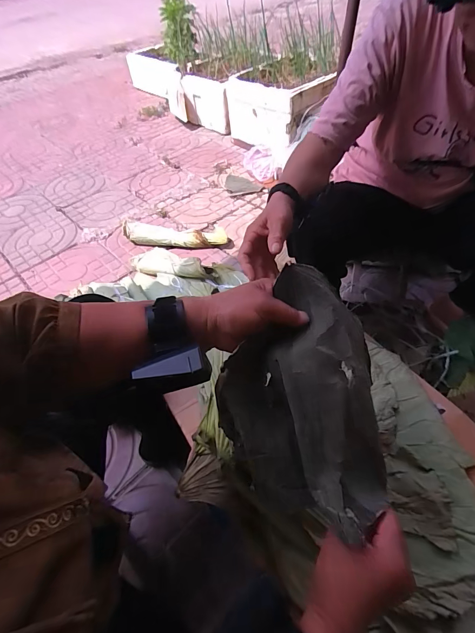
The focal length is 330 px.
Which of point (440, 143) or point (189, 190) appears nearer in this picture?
point (440, 143)

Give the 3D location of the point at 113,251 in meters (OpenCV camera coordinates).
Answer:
(-0.485, -0.254, 1.301)

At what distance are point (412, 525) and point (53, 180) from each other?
6.271 ft

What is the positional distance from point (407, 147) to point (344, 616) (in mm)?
772

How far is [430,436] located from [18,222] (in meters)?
1.68

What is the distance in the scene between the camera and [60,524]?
0.730 ft

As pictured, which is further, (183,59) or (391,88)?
(183,59)

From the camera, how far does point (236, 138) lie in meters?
1.82

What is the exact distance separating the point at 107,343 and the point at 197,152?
170.1 cm

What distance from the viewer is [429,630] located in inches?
14.31

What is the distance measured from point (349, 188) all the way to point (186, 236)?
0.64 m

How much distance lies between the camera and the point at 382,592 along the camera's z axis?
10.66 inches

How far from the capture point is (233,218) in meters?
1.38

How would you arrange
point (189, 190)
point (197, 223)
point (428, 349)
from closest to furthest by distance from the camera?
point (428, 349) → point (197, 223) → point (189, 190)

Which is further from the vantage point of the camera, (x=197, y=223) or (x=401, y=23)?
(x=197, y=223)

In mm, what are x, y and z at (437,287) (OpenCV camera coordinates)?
(659, -95, 1096)

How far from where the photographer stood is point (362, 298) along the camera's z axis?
104.4 centimetres

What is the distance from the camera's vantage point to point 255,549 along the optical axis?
436 millimetres

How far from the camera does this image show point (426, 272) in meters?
1.09

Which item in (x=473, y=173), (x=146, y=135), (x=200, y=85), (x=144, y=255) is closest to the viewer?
(x=473, y=173)

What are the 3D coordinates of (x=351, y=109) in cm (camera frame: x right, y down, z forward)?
(20.8, -37.9, 61.0)

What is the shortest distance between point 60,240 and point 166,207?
453 mm

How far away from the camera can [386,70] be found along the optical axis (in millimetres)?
579
